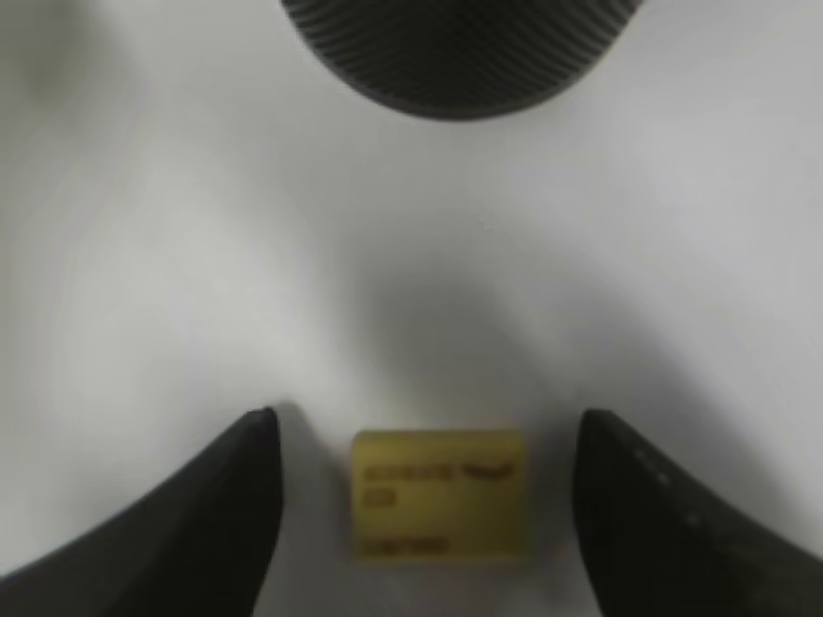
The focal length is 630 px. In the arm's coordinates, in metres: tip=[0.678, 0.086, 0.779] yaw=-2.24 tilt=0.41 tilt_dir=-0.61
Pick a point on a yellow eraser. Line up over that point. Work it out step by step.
Yellow eraser: pixel (439, 495)
Where the gripper would land: (425, 471)
Error right in the image ≈ 0.002 m
Error up in the image ≈ -0.002 m
Image right, in the arm's axes = (cos(yaw), sin(yaw)) = (cos(-2.24), sin(-2.24)) = (-0.620, -0.784)
Image up, in the arm's axes = (-sin(yaw), cos(yaw)) = (0.784, -0.620)
Move = error right × image right + error up × image up = 0.002 × (-0.620, -0.784) + (-0.002) × (0.784, -0.620) = (-0.003, 0.000) m
New position = tip + move = (0.678, 0.086) + (-0.003, 0.000) = (0.675, 0.086) m
Distance to move = √((-0.003)² + 0.000²) = 0.003 m
Already lined up (within 0.02 m)? 0.003 < 0.02, so yes
